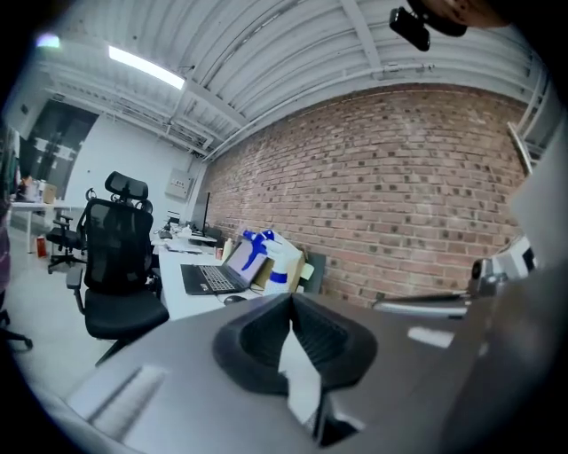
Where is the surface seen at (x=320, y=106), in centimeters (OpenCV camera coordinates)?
(34.7, -119.2, 104.3)

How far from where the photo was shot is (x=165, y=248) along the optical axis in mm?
832

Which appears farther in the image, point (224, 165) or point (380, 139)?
point (224, 165)

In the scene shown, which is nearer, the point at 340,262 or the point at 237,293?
the point at 237,293

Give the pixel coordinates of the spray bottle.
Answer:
[278, 278]

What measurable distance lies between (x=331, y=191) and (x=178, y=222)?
2802 millimetres

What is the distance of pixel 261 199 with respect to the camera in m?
1.213

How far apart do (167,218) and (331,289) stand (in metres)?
3.065

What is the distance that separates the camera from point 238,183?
5.113ft

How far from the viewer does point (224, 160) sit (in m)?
2.109

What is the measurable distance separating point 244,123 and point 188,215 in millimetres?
2108

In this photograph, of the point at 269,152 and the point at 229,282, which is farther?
the point at 269,152

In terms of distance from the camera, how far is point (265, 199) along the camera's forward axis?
3.865 feet

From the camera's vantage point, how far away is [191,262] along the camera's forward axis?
71.0cm

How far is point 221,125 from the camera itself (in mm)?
1928

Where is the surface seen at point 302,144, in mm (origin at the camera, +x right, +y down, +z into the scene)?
(145, -733, 1071)

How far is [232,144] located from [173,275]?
2.322m

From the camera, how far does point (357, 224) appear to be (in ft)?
2.259
